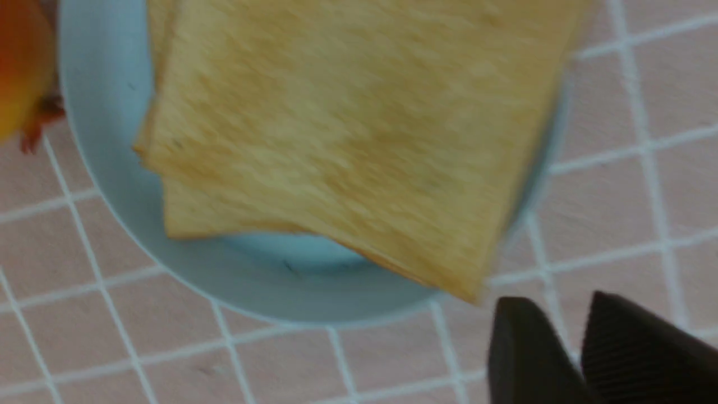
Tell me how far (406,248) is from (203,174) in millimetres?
72

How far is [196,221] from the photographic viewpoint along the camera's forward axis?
206 millimetres

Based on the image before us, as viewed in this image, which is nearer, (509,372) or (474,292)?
(509,372)

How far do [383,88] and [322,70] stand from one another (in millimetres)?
20

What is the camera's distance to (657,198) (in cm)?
20.6

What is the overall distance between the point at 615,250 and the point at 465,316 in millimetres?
68

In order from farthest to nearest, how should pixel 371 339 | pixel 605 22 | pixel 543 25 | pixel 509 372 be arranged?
pixel 371 339 > pixel 605 22 > pixel 543 25 > pixel 509 372

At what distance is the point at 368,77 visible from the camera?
0.514ft

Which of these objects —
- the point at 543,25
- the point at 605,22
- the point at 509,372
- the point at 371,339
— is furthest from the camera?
the point at 371,339

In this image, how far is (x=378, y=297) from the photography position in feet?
0.675

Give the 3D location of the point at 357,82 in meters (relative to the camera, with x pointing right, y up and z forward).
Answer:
(-0.002, 0.039, 0.157)

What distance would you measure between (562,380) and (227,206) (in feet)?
0.483

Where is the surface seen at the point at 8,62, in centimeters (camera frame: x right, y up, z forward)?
(-12.1, 5.0, 17.3)

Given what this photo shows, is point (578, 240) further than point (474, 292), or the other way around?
point (578, 240)

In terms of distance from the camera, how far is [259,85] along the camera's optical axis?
0.160 m

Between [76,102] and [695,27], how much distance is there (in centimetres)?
23.9

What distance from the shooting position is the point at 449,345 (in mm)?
228

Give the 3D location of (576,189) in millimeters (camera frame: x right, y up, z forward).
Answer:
(88, 8, 209)

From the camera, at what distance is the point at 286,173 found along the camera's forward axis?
0.166 meters

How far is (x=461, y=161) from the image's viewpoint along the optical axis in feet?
0.522

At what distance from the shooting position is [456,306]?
0.225 metres

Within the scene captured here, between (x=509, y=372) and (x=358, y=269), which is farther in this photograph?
(x=358, y=269)

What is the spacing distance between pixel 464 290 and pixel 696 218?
0.111 metres
